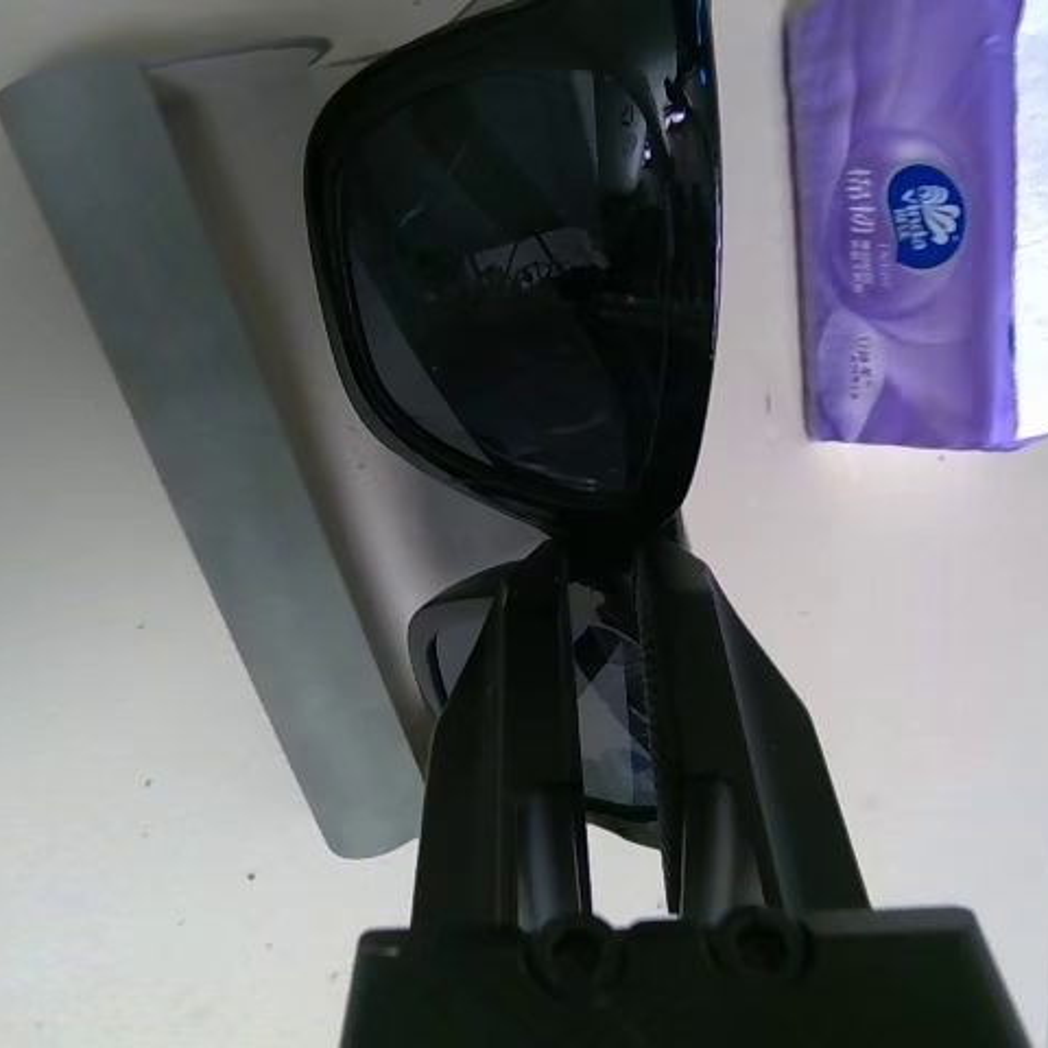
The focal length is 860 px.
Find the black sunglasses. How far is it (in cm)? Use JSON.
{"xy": [520, 260], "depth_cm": 11.6}
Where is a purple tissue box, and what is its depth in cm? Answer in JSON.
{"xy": [968, 221], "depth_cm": 20.5}
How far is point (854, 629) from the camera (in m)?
0.29
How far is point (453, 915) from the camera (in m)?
0.07
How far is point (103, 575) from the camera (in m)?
0.17
